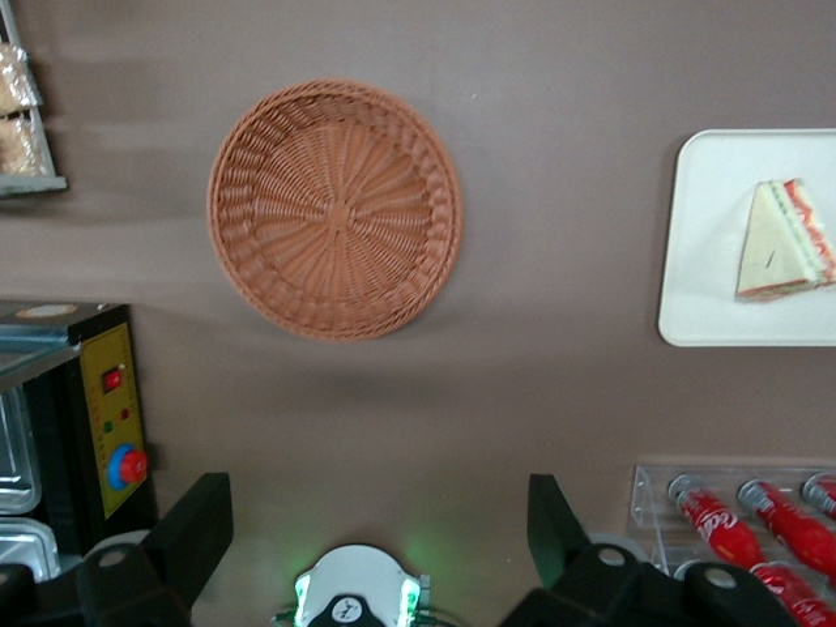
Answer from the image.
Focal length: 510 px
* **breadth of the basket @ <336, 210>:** 29.3 centimetres
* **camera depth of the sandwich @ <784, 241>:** 56.7 centimetres
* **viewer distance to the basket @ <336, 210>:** 61.7 centimetres
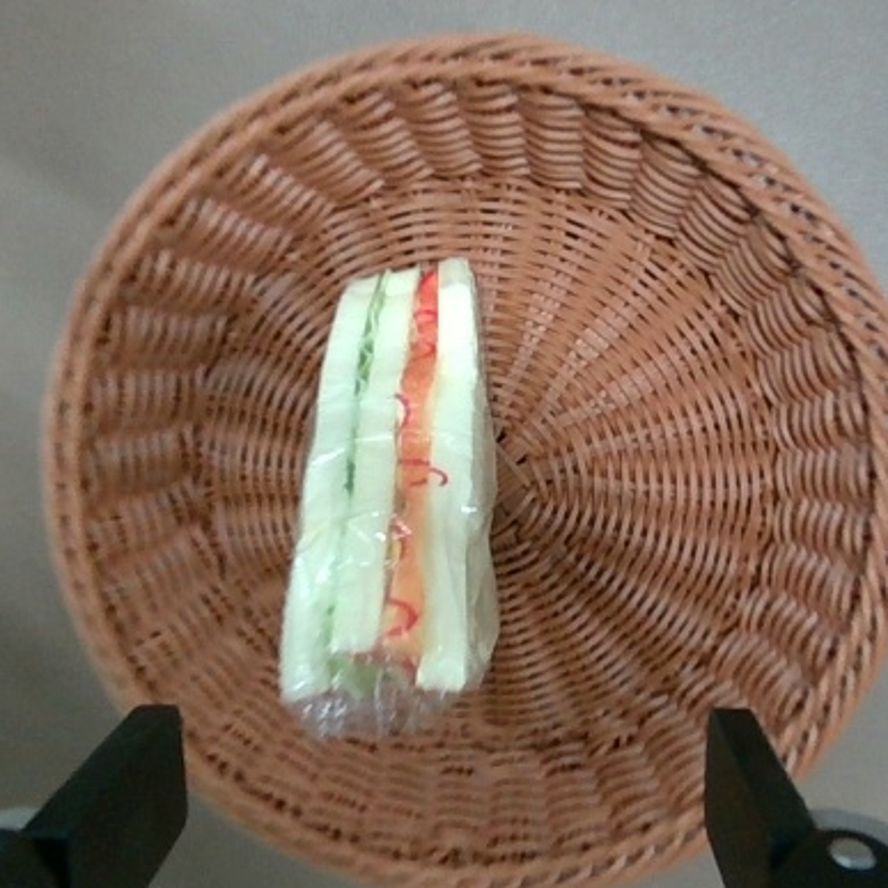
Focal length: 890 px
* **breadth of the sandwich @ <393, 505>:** 5.7 centimetres
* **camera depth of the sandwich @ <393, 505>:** 25.2 centimetres
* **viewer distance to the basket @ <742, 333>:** 31.8 centimetres
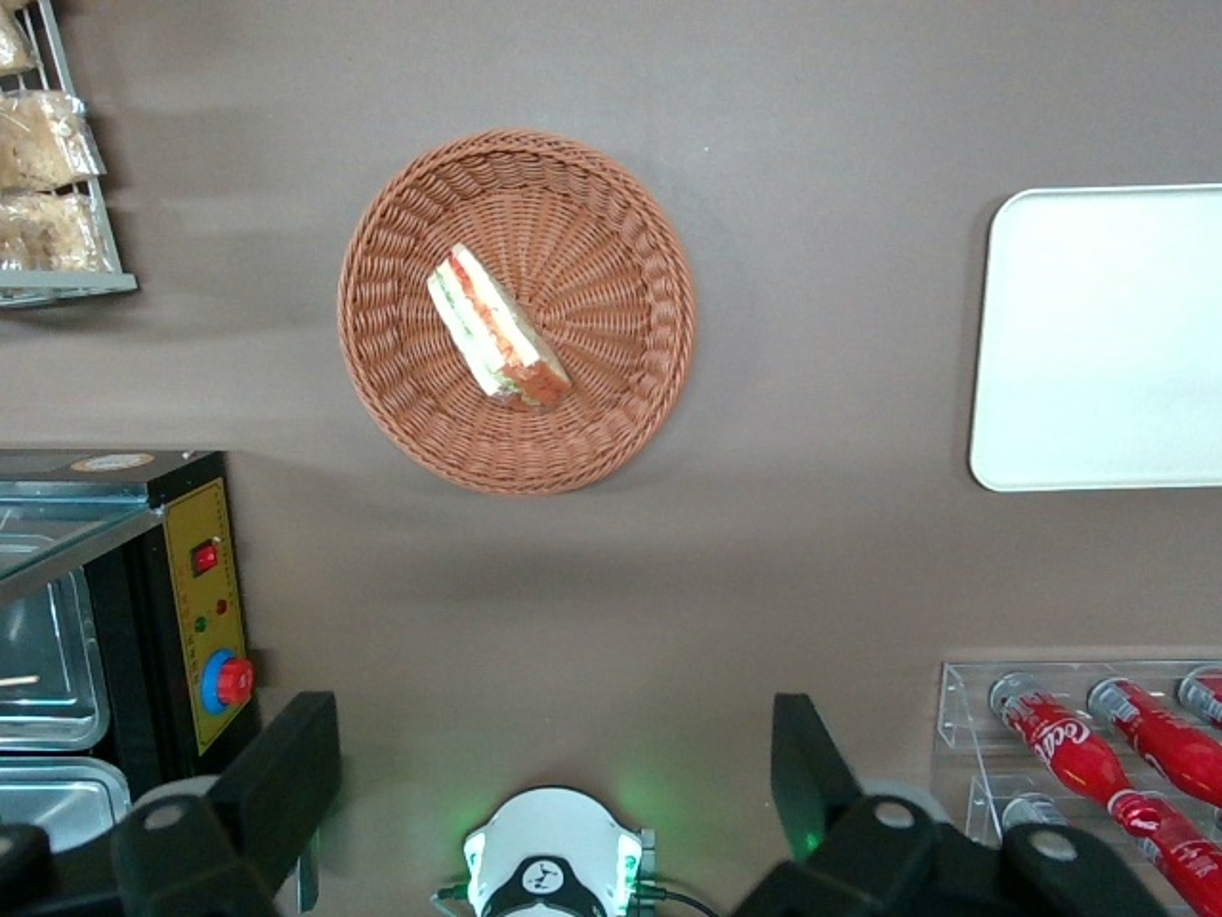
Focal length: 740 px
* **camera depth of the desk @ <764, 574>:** 71.3 centimetres
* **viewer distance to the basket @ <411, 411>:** 64.9 centimetres
